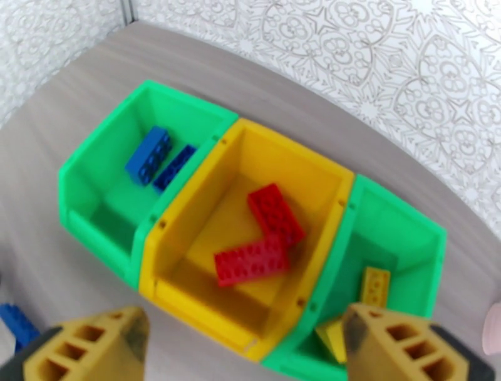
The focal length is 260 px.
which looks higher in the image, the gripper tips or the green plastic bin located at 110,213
The green plastic bin located at 110,213.
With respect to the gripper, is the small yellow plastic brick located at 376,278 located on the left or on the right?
Right.
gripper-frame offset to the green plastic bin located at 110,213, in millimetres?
Left by 158 millimetres; down by 57 millimetres; forward by 167 millimetres.
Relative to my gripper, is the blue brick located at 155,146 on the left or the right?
Left.
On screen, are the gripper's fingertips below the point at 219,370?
No.
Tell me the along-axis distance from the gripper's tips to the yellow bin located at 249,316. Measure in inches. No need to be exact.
Approximately 4 inches.
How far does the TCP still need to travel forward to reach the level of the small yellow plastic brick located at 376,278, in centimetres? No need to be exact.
Approximately 12 centimetres.
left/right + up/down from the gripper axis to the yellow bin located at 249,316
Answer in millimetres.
Left by 2 millimetres; down by 123 millimetres.
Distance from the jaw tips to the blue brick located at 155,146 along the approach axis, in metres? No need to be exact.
Approximately 0.21 metres.
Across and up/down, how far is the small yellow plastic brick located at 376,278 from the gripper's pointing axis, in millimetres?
Right by 133 millimetres; down by 106 millimetres.
